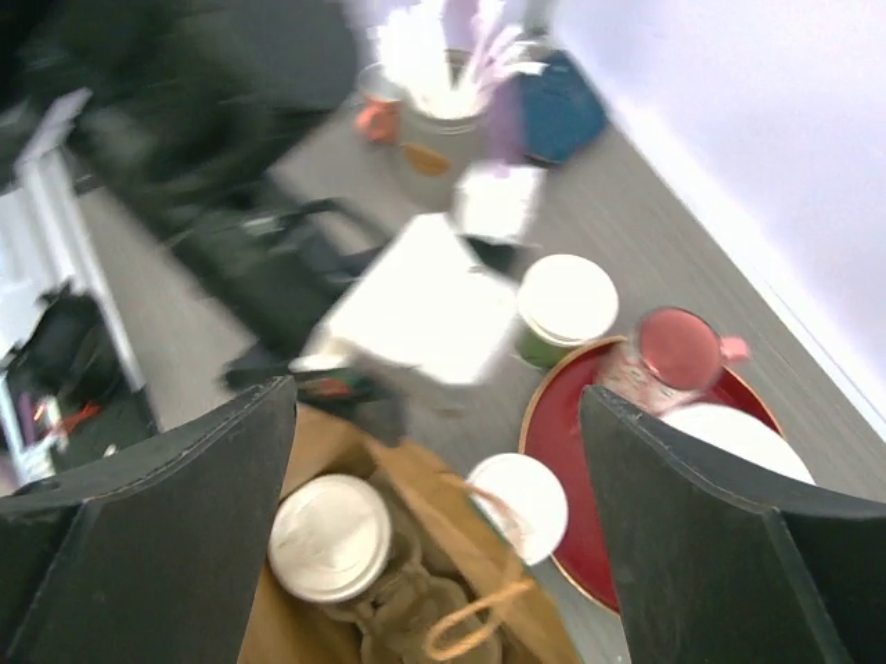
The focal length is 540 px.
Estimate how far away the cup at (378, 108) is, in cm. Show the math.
True size ~ 9.1 cm
Opposite edges: (378, 64), (378, 141)
Size in pixels = 141 - 64 = 77 px
Depth = focal length * true size / size in pixels = 540 * 9.1 / 77 = 63.8 cm
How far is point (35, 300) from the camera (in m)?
0.585
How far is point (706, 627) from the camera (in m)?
0.079
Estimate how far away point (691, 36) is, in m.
0.672
